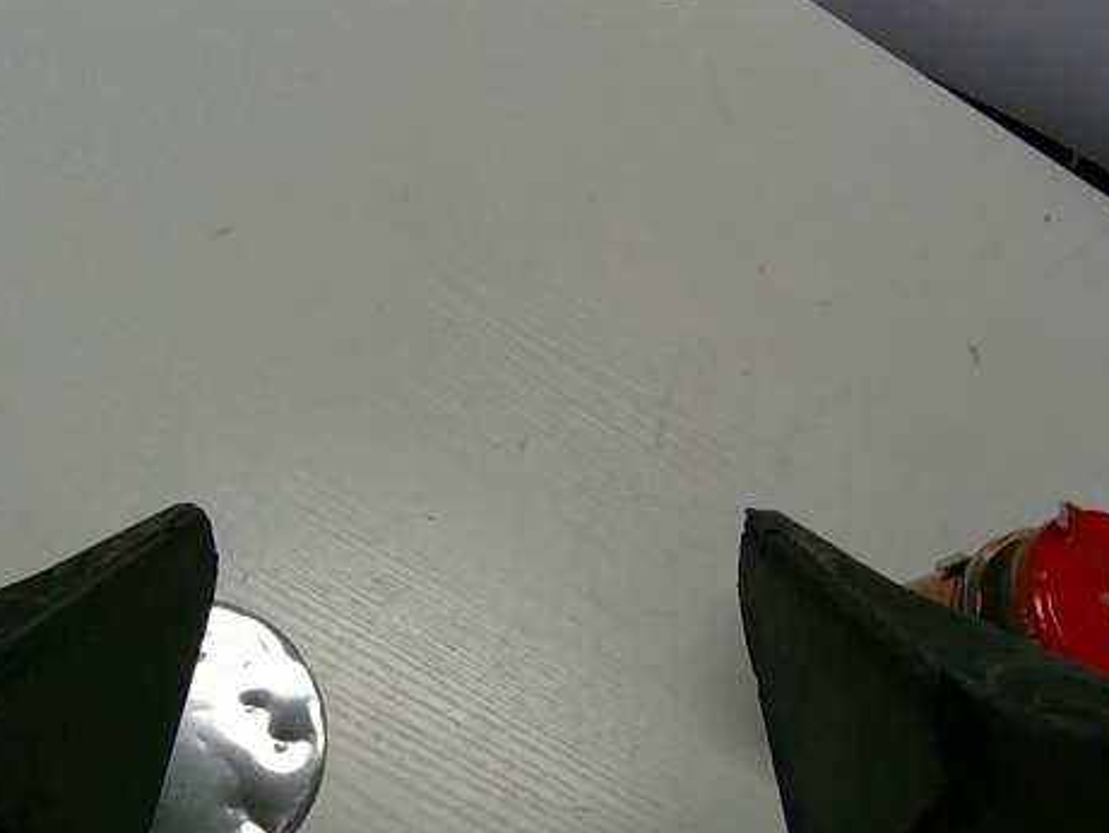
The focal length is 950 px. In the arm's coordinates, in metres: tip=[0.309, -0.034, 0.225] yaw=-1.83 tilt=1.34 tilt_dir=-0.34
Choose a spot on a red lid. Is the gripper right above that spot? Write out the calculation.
Red lid: at (1105, 595)
Where the gripper would land: (299, 714)
Offset right in the image: about 0.219 m
Offset up in the image: about 0.024 m
Image right, in the arm's axes = (cos(yaw), sin(yaw)) = (cos(-1.83), sin(-1.83)) = (-0.256, -0.967)
Image up, in the arm's axes = (-sin(yaw), cos(yaw)) = (0.967, -0.256)
Move = offset right * image right + offset up * image up = 0.219 * (-0.256, -0.967) + 0.024 * (0.967, -0.256) = (-0.033, -0.218) m
New position = tip + move = (0.309, -0.034) + (-0.033, -0.218) = (0.276, -0.252) m
Length of the move = sqrt((-0.033)^2 + (-0.218)^2) = 0.220 m
Lined up (within 0.02 m)? 0.220 >= 0.02, so no
